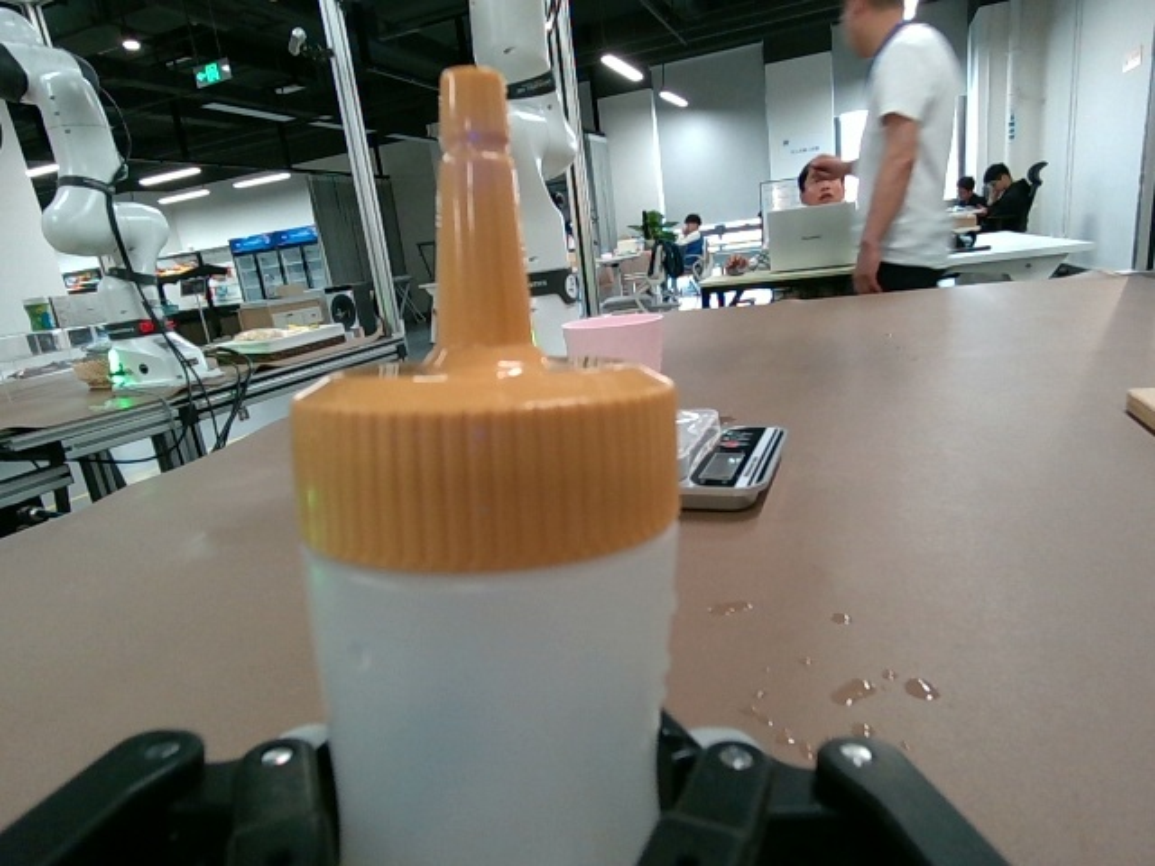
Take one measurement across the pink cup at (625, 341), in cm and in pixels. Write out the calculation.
Actual span: about 6.9 cm
Edge pixels: (565, 341), (661, 341)
Apparent span = 661 - 565 = 96 px
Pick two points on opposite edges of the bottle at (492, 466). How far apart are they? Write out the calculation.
Actual span: about 4.8 cm
Edge pixels: (295, 466), (675, 466)
Apparent span = 675 - 295 = 380 px
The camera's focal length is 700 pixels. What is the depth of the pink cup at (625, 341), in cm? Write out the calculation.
Depth = focal length * actual span / apparent span = 700 * 6.9 / 96 = 50.3 cm
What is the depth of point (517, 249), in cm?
9.6
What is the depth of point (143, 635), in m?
0.386
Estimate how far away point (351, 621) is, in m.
0.084
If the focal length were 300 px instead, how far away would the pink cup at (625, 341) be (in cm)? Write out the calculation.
Depth = focal length * actual span / apparent span = 300 * 6.9 / 96 = 21.6 cm
